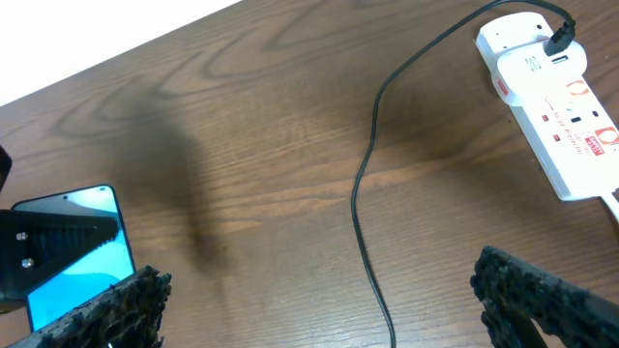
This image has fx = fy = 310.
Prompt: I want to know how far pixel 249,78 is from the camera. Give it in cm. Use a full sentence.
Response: Looking through the camera, pixel 249,78 is about 44.6 centimeters away.

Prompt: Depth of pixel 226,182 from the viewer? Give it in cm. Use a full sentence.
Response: The z-distance from the camera to pixel 226,182 is 41.0 centimeters.

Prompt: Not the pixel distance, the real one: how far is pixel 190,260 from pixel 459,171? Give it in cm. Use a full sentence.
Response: The segment joining pixel 190,260 and pixel 459,171 has a length of 33.6 centimeters.

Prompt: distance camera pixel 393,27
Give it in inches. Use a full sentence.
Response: Relative to the camera, pixel 393,27 sits at a depth of 16.0 inches.

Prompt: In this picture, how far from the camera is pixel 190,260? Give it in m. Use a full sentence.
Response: From where the picture was taken, pixel 190,260 is about 0.394 meters away.

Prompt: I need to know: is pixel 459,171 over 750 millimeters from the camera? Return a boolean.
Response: False

